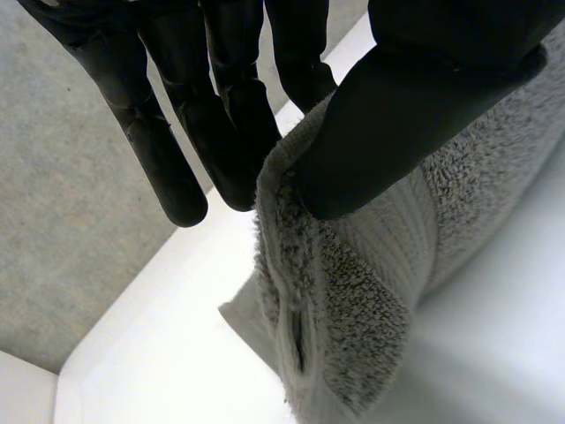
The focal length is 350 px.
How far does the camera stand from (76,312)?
674 millimetres

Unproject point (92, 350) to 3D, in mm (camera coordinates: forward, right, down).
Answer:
(615, -342, 242)

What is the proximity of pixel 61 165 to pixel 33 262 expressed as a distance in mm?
185

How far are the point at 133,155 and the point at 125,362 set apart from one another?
385 mm

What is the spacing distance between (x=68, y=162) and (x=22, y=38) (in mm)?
211

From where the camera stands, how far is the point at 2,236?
59.8 centimetres

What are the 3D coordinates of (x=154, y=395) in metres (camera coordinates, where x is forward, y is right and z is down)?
(0.399, -0.149, 0.209)

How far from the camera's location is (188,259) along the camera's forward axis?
59.3 centimetres

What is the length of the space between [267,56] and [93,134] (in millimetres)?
411

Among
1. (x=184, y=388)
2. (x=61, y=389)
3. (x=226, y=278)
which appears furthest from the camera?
(x=61, y=389)

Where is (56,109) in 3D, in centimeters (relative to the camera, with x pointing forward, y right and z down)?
(60.9, -40.2, -18.8)

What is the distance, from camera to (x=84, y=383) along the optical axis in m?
0.548

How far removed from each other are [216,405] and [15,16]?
67.4 centimetres

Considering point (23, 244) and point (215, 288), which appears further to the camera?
point (23, 244)

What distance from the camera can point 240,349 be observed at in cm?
35.3

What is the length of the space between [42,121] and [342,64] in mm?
594

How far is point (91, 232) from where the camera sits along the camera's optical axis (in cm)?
66.5

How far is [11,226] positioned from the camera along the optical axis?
602mm

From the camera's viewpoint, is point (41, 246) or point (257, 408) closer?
point (257, 408)

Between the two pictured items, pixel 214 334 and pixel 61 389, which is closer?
pixel 214 334

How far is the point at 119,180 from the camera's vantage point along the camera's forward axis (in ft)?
2.219

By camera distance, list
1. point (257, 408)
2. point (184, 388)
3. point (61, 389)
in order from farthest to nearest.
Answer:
point (61, 389) > point (184, 388) > point (257, 408)

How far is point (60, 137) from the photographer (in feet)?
2.028
